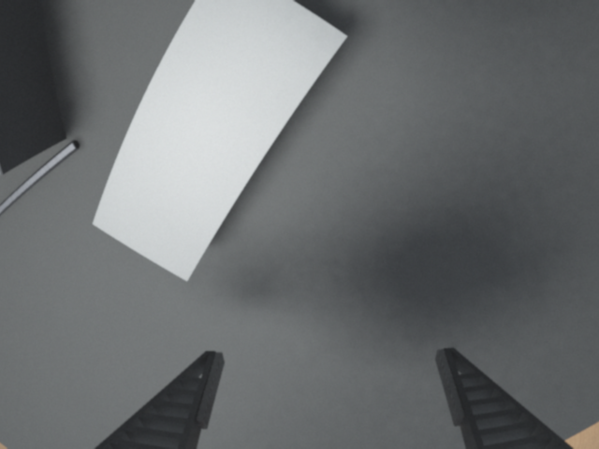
The block at x=210, y=123 has a depth from the camera of nine centimetres.
distance from the block at x=210, y=123 to the spot at pixel x=206, y=325 is roughly nine centimetres
For the spot at pixel x=561, y=141 versus the spot at pixel x=530, y=255, the deeper object is the spot at pixel x=530, y=255.
The depth at the spot at pixel x=571, y=158 is eleven centimetres.
